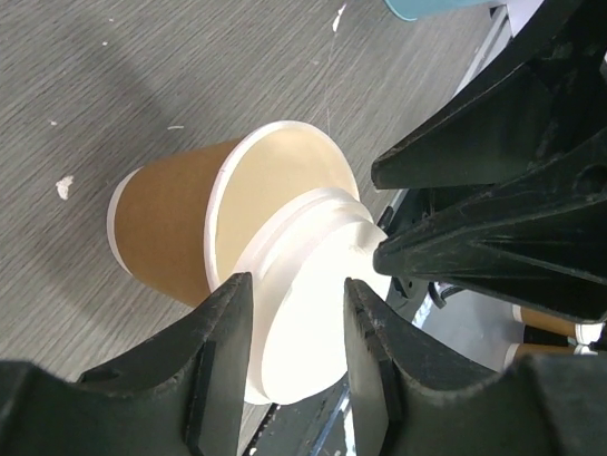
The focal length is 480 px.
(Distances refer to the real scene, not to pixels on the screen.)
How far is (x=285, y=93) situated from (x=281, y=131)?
0.14 m

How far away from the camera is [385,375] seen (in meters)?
0.07

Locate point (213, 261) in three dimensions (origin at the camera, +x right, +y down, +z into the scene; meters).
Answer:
(-0.029, 0.011, 0.155)

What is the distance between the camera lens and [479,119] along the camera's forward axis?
179 mm

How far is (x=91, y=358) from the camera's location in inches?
8.71

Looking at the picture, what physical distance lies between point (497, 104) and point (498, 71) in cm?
1.1

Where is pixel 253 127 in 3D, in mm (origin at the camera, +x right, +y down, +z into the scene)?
(-30, -60, 290)

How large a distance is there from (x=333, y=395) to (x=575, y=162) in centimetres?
28.3

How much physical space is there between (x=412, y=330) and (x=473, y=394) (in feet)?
0.18

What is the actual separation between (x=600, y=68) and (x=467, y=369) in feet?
0.45

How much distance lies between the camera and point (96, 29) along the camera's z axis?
0.700 feet

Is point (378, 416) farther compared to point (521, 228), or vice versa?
point (521, 228)

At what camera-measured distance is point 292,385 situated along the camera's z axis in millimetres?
174

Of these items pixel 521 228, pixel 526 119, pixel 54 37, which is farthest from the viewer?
pixel 54 37

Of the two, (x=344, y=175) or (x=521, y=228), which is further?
(x=344, y=175)

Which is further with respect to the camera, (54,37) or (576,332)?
(576,332)

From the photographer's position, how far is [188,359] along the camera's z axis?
0.08m

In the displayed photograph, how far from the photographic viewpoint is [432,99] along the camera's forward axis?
0.47 m

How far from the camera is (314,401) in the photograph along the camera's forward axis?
35.0 centimetres

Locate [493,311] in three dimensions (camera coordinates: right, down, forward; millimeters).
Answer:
(251, 110, 633)

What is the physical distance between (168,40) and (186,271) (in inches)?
5.26

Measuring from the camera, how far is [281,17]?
0.30m

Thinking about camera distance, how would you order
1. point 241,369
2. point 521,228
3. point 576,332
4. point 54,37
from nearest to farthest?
point 241,369 → point 521,228 → point 54,37 → point 576,332
